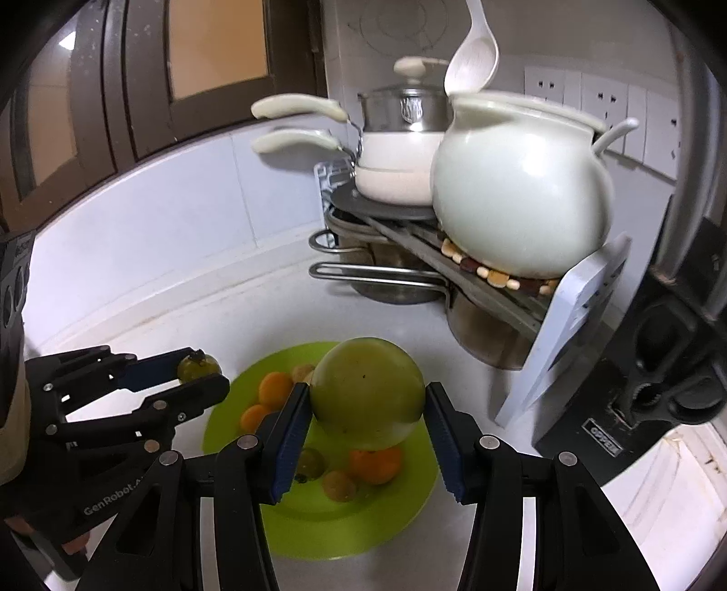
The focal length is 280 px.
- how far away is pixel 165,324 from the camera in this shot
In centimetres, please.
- 37.4 centimetres
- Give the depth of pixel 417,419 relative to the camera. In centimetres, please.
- 10.4 centimetres
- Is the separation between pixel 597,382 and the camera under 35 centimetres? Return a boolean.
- true
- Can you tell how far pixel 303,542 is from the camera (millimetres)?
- 150 millimetres
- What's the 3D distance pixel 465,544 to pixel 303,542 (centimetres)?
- 12.3 centimetres
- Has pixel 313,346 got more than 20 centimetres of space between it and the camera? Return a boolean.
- true
